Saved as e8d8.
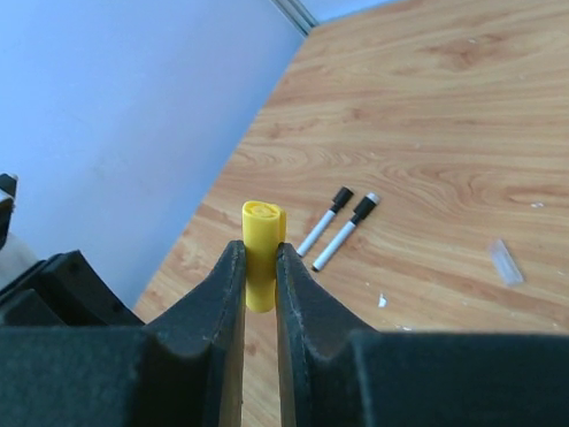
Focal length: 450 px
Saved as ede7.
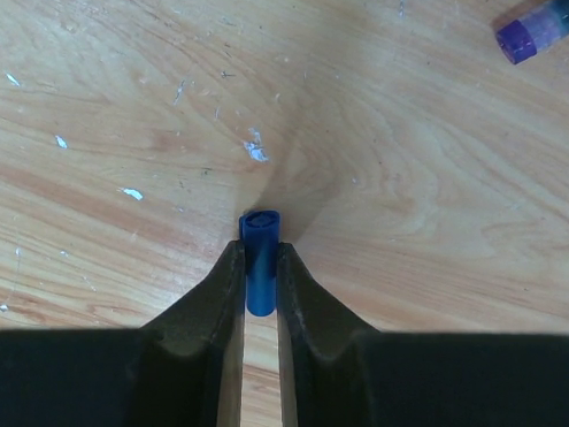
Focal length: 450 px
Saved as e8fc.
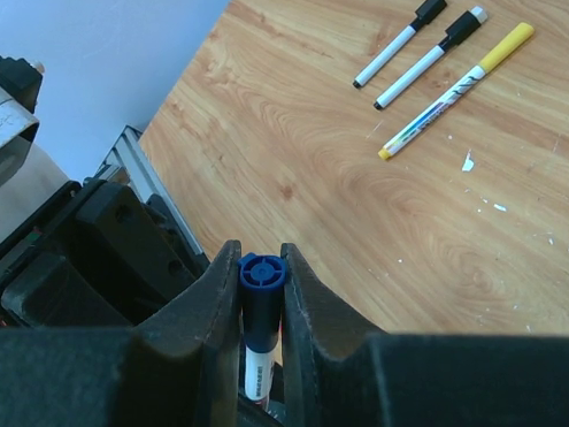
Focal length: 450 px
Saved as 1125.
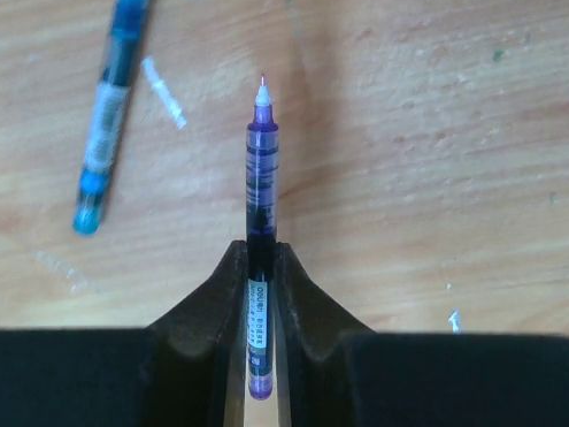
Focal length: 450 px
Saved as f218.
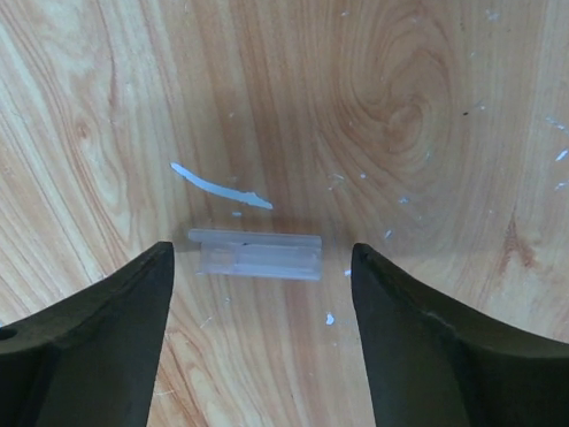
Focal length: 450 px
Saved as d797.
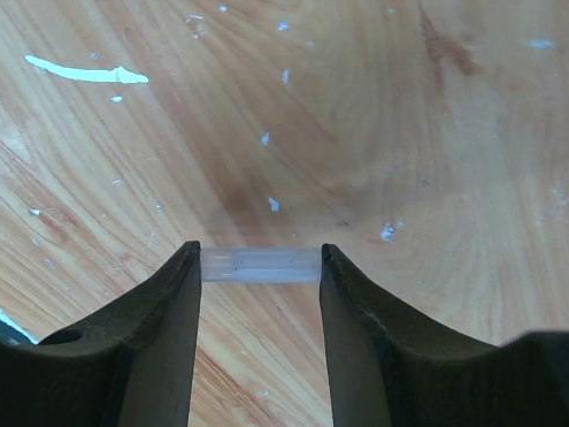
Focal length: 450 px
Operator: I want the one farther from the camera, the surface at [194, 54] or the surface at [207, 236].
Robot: The surface at [207, 236]
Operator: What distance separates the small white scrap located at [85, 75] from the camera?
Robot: 123 millimetres
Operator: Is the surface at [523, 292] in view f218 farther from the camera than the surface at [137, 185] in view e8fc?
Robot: Nope
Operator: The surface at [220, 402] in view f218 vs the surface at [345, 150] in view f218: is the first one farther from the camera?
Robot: Yep
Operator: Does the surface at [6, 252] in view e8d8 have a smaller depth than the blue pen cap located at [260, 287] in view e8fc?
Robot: Nope
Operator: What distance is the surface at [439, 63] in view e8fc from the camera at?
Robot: 373 millimetres
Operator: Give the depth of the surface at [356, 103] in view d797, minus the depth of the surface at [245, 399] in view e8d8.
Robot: -360 millimetres
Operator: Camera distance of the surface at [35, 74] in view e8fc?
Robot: 135 millimetres
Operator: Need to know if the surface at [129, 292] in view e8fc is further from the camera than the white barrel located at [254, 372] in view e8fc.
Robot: Yep
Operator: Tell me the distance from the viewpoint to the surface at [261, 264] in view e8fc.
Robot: 123 millimetres
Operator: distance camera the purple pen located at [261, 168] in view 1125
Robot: 128 millimetres
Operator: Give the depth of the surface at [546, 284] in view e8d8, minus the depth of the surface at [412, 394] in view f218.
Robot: 251 millimetres
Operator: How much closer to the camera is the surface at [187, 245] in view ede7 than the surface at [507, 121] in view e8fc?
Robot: 165 millimetres
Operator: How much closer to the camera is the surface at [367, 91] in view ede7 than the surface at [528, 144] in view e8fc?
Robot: 186 millimetres
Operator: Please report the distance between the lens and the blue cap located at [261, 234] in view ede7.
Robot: 138 millimetres
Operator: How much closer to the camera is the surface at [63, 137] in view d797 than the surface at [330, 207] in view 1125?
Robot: 28 millimetres
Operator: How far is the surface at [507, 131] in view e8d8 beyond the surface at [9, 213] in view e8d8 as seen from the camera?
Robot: 227 millimetres
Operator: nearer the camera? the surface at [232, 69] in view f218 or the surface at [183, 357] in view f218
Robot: The surface at [232, 69] in view f218
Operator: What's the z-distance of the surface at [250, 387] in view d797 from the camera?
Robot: 233 millimetres
